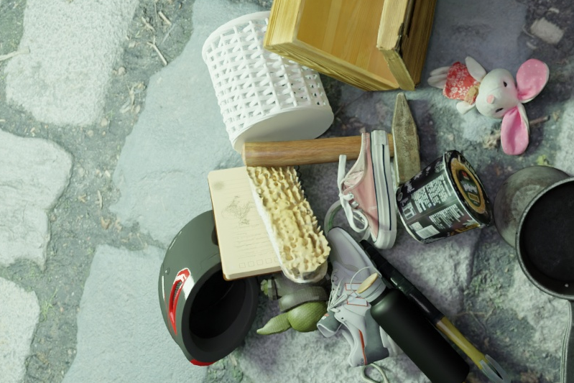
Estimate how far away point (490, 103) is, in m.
1.028
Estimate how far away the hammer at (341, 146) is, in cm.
112.1
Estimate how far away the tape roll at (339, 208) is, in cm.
116.6
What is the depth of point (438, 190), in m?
0.997
